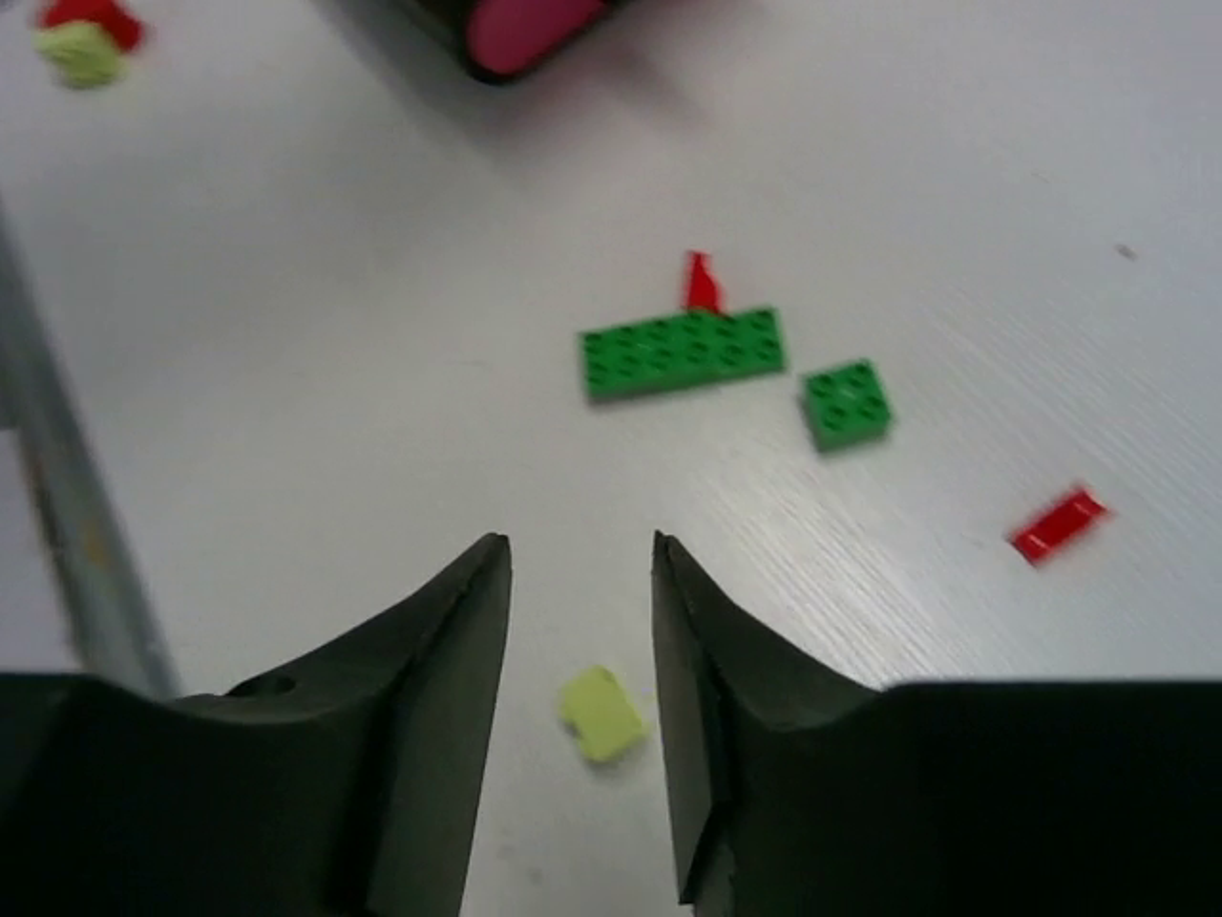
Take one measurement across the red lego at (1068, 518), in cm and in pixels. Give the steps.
Physical size ~ 3.6 cm
Edges: (1021, 552), (1095, 499)
Size in the image = sqrt((1095 - 1021)**2 + (552 - 499)**2) = 91 px
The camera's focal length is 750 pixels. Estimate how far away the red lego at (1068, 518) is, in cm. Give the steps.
Depth = focal length * physical size / size in the image = 750 * 3.6 / 91 = 29.7 cm
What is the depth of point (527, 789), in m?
0.31
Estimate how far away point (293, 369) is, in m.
0.41
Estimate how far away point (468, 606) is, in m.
0.11
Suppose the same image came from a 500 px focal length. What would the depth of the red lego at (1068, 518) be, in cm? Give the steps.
Depth = focal length * physical size / size in the image = 500 * 3.6 / 91 = 19.8 cm
